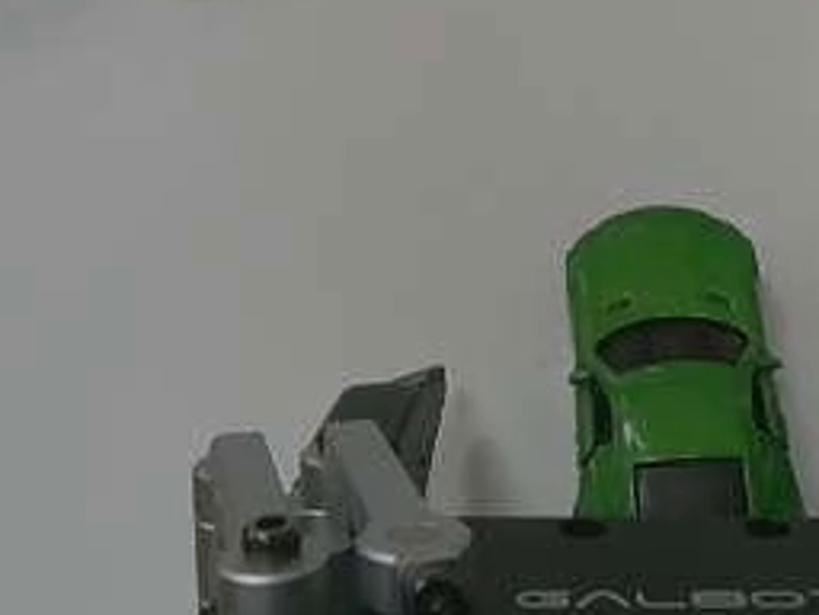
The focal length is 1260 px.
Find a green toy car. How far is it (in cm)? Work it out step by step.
Pixel: (679, 418)
Endpoints: (574, 371), (775, 362)
Apparent size = √((775 - 574)² + (371 - 362)²) = 201 px
Real size ≈ 3.5 cm
Distance = focal length · real size / apparent size = 1260 · 3.5 / 201 = 21.9 cm
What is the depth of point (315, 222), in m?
0.269
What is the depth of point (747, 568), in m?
0.131
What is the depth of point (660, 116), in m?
0.284
